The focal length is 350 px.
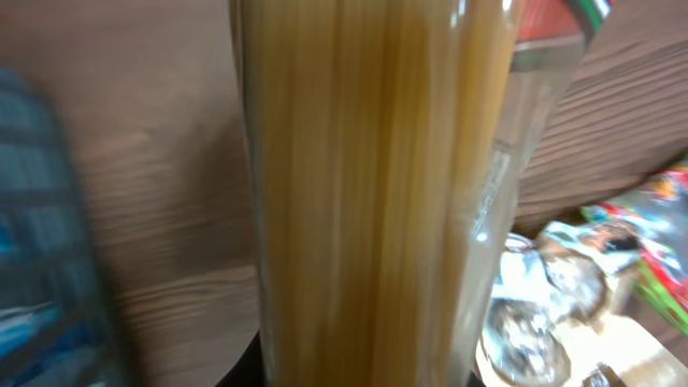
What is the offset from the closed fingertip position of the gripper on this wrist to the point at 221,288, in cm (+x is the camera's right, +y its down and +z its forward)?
(-10.3, 4.5, 19.6)

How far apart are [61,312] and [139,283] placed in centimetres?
8.8

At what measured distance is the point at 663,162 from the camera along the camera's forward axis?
13.30 inches

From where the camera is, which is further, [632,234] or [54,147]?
[632,234]

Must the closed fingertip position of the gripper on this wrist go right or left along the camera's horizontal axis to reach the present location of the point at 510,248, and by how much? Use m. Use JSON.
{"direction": "right", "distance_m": 0.137}

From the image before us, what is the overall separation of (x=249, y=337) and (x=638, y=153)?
400 millimetres

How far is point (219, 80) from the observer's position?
0.280m

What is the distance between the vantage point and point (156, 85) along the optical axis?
0.900 ft

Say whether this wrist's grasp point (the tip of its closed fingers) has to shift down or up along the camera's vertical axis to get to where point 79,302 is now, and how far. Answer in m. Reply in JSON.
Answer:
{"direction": "down", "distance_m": 0.033}

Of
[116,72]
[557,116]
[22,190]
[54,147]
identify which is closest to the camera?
[22,190]

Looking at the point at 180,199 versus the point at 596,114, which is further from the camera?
the point at 596,114

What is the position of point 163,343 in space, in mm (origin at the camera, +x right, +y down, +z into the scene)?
(-44, 36, 84)

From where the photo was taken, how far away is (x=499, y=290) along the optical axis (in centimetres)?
28.2

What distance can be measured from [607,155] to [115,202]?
0.439 metres

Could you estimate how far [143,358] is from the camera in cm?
7.6

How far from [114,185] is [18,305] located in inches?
5.04

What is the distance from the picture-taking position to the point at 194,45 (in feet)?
0.905

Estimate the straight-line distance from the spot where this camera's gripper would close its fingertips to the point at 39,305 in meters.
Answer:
0.179

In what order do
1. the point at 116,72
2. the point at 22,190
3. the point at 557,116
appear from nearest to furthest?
the point at 22,190 < the point at 116,72 < the point at 557,116

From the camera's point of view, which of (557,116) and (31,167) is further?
(557,116)

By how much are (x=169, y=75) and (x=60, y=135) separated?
9.3cm

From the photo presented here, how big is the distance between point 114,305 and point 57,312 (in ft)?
0.313

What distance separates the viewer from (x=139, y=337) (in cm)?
7.4

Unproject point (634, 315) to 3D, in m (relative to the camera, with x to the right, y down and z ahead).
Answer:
(0.290, 0.121, 0.346)

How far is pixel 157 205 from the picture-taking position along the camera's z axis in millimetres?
280

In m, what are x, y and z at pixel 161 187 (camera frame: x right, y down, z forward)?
(-0.148, -0.006, 0.280)

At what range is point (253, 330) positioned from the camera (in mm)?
297
